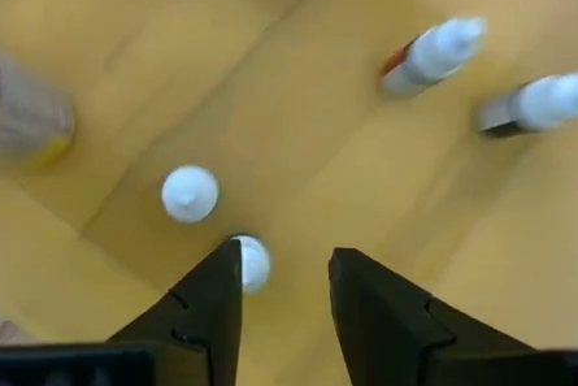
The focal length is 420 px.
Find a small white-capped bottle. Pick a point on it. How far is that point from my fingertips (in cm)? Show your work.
Where the fingertips would meet: pixel (292, 260), depth ≈ 11.0 cm
Small white-capped bottle: pixel (438, 52), depth ≈ 13.9 cm
Forward = object depth - fingertip depth = 13.9 - 11.0 = 2.9 cm
Right of the fingertips ≈ 5.1 cm
Down from the fingertips ≈ -6.4 cm
Total distance = √(forward² + right² + down²) = √(2.9² + 5.1² + (-6.4)²) = 8.7 cm
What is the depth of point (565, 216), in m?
0.182
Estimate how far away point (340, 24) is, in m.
0.177
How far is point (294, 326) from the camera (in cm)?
17.1
